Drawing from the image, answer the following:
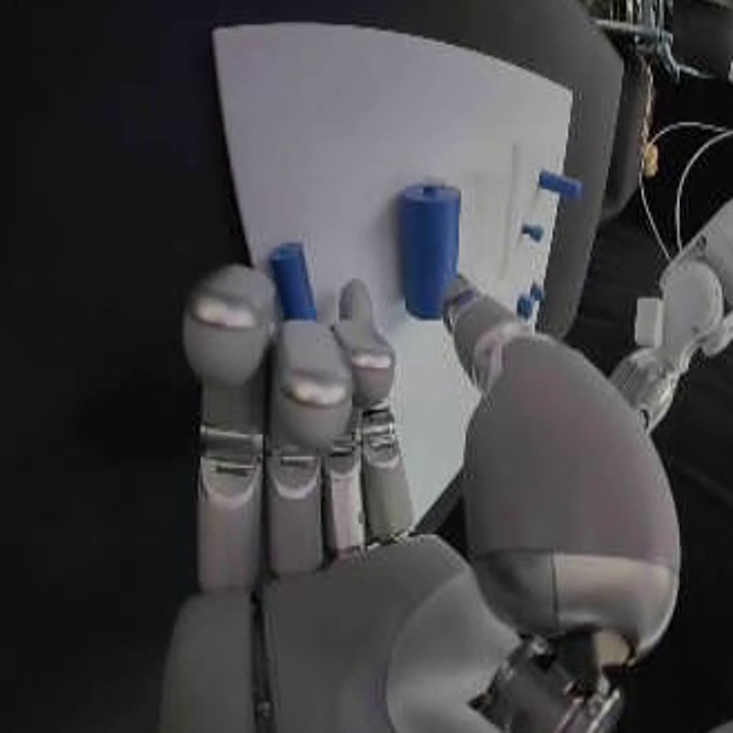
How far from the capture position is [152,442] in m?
0.120

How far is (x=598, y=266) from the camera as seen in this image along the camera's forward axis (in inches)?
58.72

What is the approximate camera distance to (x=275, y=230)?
0.392 feet

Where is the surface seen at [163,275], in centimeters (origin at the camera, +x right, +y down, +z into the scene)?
(-7.9, -2.7, 10.1)

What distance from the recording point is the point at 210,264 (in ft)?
0.367

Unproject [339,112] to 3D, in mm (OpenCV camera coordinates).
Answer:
(-15, -88, 114)

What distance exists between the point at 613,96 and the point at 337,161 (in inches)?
25.70

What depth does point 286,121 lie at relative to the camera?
0.103 metres

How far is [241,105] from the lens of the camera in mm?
90

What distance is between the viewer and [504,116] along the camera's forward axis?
18.3 centimetres

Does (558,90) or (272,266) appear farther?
(558,90)

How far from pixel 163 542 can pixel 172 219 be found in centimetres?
13.4

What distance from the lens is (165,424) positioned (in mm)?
122

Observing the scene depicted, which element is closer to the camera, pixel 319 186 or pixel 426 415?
pixel 319 186

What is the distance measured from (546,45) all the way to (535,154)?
9.6 cm

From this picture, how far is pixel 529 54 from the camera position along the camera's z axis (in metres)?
0.181

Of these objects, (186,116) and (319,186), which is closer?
(186,116)

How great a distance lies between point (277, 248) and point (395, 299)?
0.085 meters

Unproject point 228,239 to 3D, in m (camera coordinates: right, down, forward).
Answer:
(-0.057, -0.040, 0.113)

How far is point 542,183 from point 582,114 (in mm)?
192

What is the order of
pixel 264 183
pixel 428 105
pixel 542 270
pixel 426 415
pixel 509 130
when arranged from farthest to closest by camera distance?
pixel 542 270 > pixel 426 415 > pixel 509 130 > pixel 428 105 > pixel 264 183

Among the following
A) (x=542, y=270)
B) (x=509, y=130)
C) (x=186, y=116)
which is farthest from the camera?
(x=542, y=270)

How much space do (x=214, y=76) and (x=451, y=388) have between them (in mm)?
257
